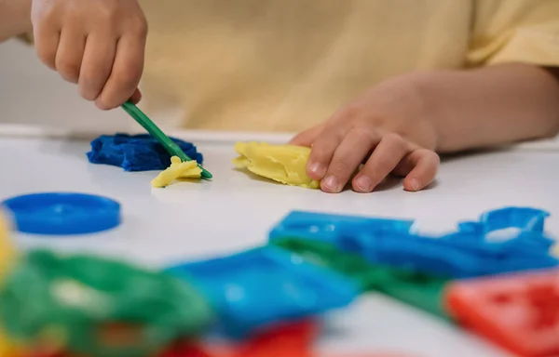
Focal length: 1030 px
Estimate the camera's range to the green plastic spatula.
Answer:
615 mm
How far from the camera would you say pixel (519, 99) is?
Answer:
765 mm
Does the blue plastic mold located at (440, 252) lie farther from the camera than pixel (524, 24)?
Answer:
Nope
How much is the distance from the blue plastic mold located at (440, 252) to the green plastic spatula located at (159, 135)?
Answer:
254 mm
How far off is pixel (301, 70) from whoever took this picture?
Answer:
868 mm
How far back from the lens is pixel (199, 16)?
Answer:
858 mm
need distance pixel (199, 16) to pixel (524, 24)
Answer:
266 mm
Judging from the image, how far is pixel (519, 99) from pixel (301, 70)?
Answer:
193 mm
